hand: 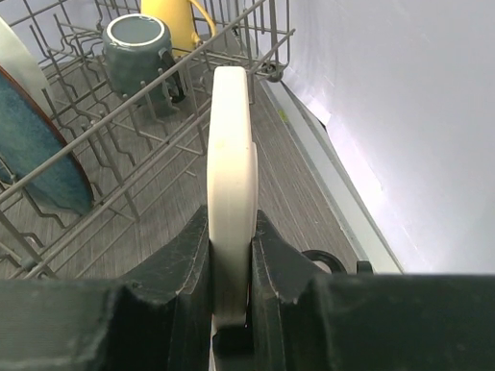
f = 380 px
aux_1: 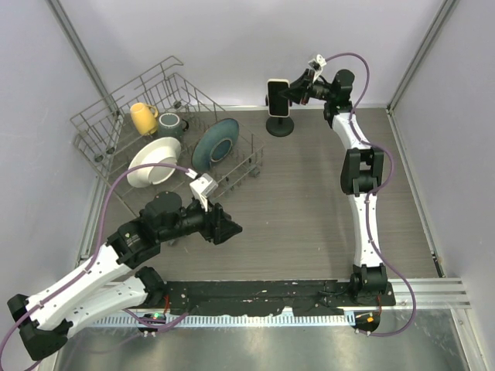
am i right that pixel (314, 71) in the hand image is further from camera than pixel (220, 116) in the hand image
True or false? True
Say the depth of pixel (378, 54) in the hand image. Approximately 34.3 centimetres
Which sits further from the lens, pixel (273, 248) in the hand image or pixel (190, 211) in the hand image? Pixel (190, 211) in the hand image
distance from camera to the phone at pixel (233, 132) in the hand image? Approximately 10.8 centimetres
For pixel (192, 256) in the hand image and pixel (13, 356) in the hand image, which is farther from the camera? Pixel (192, 256) in the hand image
